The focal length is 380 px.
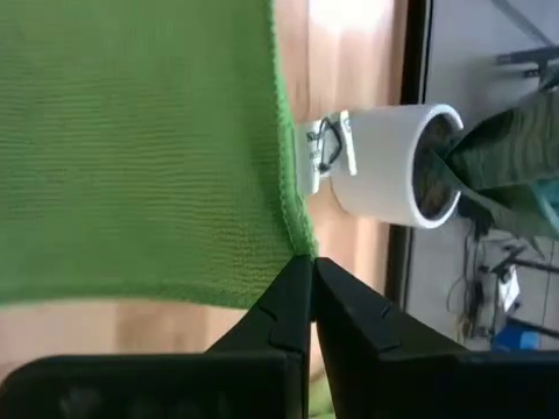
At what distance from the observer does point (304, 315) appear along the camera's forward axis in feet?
0.232

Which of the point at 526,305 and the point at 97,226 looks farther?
the point at 526,305

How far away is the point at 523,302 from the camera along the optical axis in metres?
3.057

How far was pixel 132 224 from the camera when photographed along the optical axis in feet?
0.506

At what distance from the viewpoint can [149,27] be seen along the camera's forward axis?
0.148 m

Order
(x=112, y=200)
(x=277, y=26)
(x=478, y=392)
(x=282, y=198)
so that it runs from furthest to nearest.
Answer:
(x=277, y=26), (x=112, y=200), (x=282, y=198), (x=478, y=392)

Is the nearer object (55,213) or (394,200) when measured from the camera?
(55,213)

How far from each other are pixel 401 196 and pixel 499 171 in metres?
0.067

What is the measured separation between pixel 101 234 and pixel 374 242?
0.916 feet

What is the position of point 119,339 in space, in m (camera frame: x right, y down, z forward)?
(-0.093, 0.075, 0.220)

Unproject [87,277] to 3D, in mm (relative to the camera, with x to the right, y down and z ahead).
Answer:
(-84, 30, 166)

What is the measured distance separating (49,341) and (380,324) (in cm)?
19.4

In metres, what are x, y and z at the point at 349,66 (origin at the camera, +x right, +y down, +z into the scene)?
(0.060, -0.121, 0.320)

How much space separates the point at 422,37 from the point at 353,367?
37.3cm

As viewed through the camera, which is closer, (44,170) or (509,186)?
(44,170)

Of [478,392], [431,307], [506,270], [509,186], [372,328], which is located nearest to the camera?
[478,392]

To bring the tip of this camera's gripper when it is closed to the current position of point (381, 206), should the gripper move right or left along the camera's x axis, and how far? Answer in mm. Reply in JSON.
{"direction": "right", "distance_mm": 68}

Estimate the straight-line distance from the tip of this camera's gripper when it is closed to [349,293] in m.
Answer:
0.028

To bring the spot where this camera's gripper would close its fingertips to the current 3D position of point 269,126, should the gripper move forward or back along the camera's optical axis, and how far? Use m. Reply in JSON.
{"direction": "forward", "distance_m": 0.029}

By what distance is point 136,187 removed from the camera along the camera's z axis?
0.152 metres

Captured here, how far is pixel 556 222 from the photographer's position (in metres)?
0.208

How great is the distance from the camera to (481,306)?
2854mm

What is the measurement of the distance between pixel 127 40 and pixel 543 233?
23.9cm

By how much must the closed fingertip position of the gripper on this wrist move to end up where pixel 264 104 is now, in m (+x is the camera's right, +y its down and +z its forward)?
(-0.018, -0.058, 0.031)

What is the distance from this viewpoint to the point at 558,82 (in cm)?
22.2

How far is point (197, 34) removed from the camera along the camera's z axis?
0.147 m

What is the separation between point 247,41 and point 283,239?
0.250 ft
